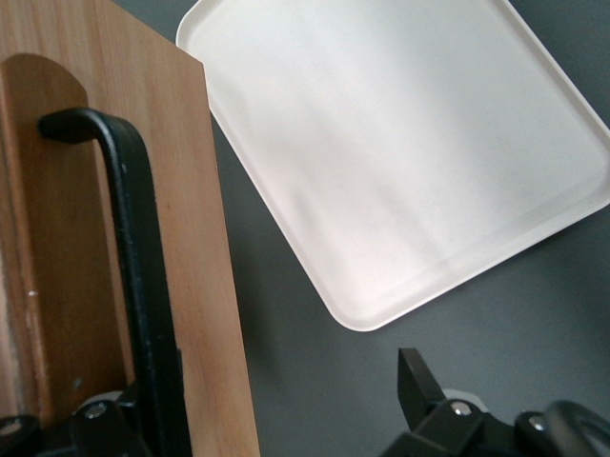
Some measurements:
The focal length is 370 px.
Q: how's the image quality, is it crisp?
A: It's a bit soft and grainy, but the main objects are easy to make out.
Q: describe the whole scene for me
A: A white tray with rounded corners and a raised rim lies on a dark grey surface, with nothing on it. On the left is a light wooden panel with a black bar handle on it. Black gripper parts with screws show along the bottom edge.
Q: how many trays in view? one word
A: One
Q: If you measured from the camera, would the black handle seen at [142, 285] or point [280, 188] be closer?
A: The black handle seen at [142, 285]
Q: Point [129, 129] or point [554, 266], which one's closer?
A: Point [129, 129]
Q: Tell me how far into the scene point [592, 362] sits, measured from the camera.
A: 11.4 in
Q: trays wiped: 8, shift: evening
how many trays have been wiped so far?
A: 8 trays have been wiped so far.
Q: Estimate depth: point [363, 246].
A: 13.6 in
